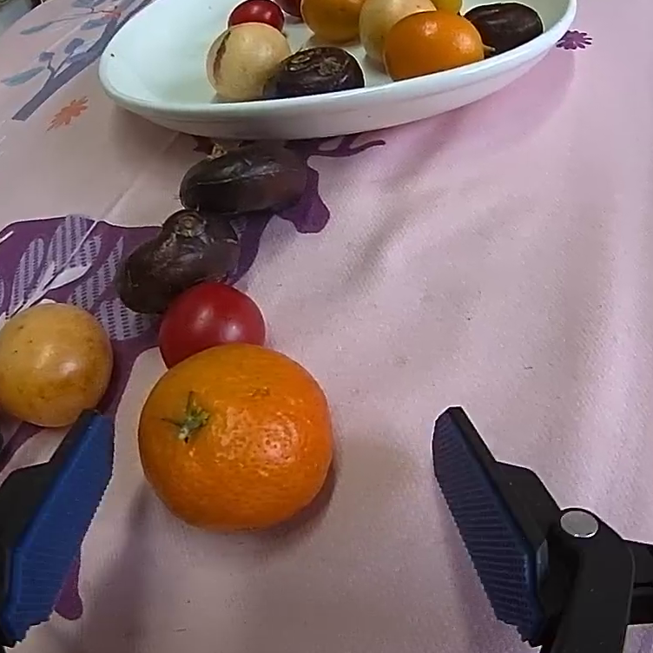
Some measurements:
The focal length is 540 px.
- After mirroring the image top-to-bottom, which would appear higher, the orange fruit @ (x=235, y=444) or the red tomato @ (x=211, y=314)?
- the orange fruit
- Sorting the image centre and the white oval plate @ (x=153, y=60) by x descending, which comes first, the centre or the object?
- the centre
- If something struck the white oval plate @ (x=153, y=60) on its right as seen in the photo, would the white oval plate @ (x=153, y=60) move toward the middle or the edge of the frame?
- the edge
